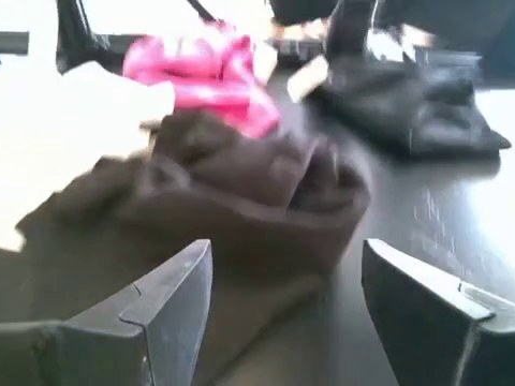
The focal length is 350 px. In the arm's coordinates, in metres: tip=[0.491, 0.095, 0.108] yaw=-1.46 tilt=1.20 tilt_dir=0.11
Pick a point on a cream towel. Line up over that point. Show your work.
Cream towel: pixel (26, 140)
Going straight down, the gripper lands at: (273, 378)
Error right in the image ≈ -0.189 m
Error up in the image ≈ 0.160 m
Image right, in the arm's axes = (cos(yaw), sin(yaw)) = (cos(-1.46), sin(-1.46)) = (0.111, -0.994)
Image up, in the arm's axes = (-sin(yaw), cos(yaw)) = (0.994, 0.111)
Move = error right * image right + error up * image up = -0.189 * (0.111, -0.994) + 0.160 * (0.994, 0.111) = (0.138, 0.206) m
New position = tip + move = (0.491, 0.095) + (0.138, 0.206) = (0.629, 0.301) m
Length of the move = sqrt(0.138^2 + 0.206^2) = 0.248 m
Lined up already (within 0.02 m)? 0.248 >= 0.02, so no
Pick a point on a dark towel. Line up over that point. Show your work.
Dark towel: pixel (250, 193)
Going straight down, the gripper lands at: (273, 378)
Error right in the image ≈ -0.012 m
Error up in the image ≈ 0.088 m
Image right, in the arm's axes = (cos(yaw), sin(yaw)) = (cos(-1.46), sin(-1.46)) = (0.111, -0.994)
Image up, in the arm's axes = (-sin(yaw), cos(yaw)) = (0.994, 0.111)
Move = error right * image right + error up * image up = -0.012 * (0.111, -0.994) + 0.088 * (0.994, 0.111) = (0.086, 0.022) m
New position = tip + move = (0.491, 0.095) + (0.086, 0.022) = (0.577, 0.117) m
Length of the move = sqrt(0.086^2 + 0.022^2) = 0.089 m
Lined up already (within 0.02 m)? 0.089 >= 0.02, so no
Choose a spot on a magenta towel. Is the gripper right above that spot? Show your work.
Magenta towel: pixel (202, 67)
Going straight down, the gripper lands at: (273, 378)
Error right in the image ≈ -0.064 m
Error up in the image ≈ 0.282 m
Image right, in the arm's axes = (cos(yaw), sin(yaw)) = (cos(-1.46), sin(-1.46)) = (0.111, -0.994)
Image up, in the arm's axes = (-sin(yaw), cos(yaw)) = (0.994, 0.111)
Move = error right * image right + error up * image up = -0.064 * (0.111, -0.994) + 0.282 * (0.994, 0.111) = (0.273, 0.095) m
New position = tip + move = (0.491, 0.095) + (0.273, 0.095) = (0.764, 0.190) m
Length of the move = sqrt(0.273^2 + 0.095^2) = 0.289 m
Lined up (within 0.02 m)? 0.289 >= 0.02, so no
